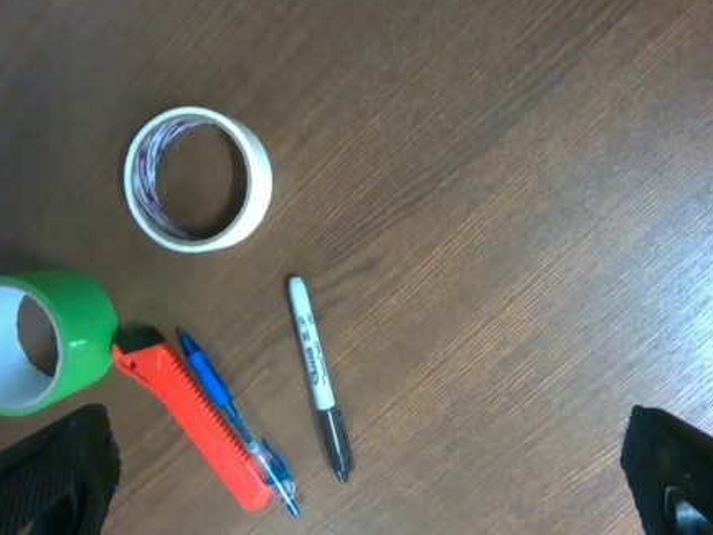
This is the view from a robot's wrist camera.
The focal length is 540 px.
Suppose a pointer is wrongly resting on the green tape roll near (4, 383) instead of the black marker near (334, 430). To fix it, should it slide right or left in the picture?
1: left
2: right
2

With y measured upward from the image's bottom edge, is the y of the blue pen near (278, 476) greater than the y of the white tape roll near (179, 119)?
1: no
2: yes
1

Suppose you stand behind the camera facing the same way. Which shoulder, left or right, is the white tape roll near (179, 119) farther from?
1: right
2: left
1

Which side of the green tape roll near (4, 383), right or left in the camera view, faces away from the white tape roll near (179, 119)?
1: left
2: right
1

